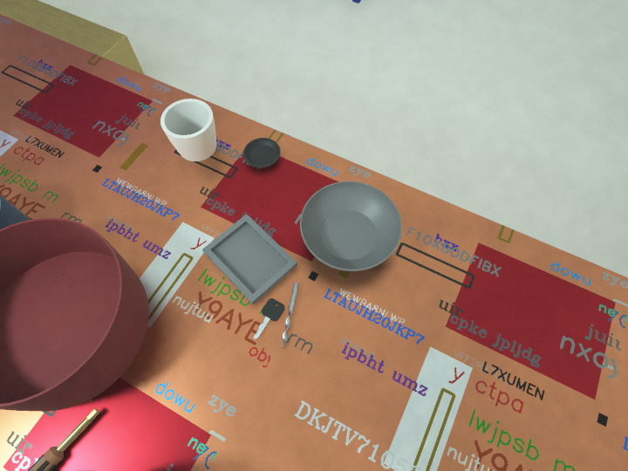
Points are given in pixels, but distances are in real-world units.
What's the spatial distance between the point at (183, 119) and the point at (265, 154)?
About 119 mm.
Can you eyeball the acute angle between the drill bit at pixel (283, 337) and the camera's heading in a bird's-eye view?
About 11 degrees.
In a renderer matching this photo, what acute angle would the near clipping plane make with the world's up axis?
About 63 degrees.
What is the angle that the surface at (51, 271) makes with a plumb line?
About 90 degrees.
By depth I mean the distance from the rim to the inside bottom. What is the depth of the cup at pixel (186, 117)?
About 50 mm.
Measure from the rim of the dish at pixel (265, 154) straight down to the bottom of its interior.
About 6 mm.
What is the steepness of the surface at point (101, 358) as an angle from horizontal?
About 89 degrees.
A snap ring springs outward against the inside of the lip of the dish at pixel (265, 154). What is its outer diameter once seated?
About 45 mm.
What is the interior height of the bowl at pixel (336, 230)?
About 27 mm.
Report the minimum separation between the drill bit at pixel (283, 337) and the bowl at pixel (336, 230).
About 37 mm.
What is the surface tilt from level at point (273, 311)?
About 0 degrees.
